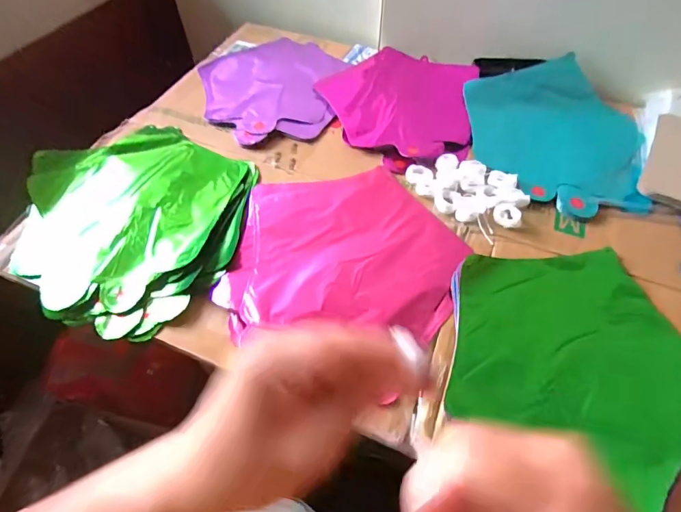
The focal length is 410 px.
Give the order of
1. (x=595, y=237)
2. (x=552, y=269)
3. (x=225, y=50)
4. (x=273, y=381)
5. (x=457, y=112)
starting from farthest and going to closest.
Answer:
(x=225, y=50) → (x=457, y=112) → (x=595, y=237) → (x=552, y=269) → (x=273, y=381)

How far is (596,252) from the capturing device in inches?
16.73

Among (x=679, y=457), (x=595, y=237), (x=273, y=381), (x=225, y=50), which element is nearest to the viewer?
(x=273, y=381)

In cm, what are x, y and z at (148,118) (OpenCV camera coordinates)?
(-28.0, -20.0, 58.9)

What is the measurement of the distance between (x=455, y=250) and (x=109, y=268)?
36.8cm

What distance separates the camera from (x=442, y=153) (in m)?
0.530

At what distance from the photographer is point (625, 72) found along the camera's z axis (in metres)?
0.617

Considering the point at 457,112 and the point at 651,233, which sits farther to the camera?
the point at 457,112

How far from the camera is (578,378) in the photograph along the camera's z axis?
1.176 feet

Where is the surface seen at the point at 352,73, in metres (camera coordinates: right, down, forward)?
(0.019, -0.292, 0.649)

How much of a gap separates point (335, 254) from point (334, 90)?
0.313 meters

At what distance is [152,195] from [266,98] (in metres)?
0.234

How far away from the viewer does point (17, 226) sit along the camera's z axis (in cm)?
47.0

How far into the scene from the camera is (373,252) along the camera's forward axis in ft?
1.423

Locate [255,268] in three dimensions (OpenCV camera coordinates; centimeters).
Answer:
(-8.8, 1.3, 41.8)

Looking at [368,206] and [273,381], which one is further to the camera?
[368,206]

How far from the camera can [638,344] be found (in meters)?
0.371

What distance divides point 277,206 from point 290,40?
40.5cm

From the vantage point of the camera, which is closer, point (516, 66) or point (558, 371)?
point (558, 371)

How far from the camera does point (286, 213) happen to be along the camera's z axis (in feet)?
1.526

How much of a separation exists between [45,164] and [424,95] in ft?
1.660

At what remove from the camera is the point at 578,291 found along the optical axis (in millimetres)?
401

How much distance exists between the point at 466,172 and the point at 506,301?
0.179 meters
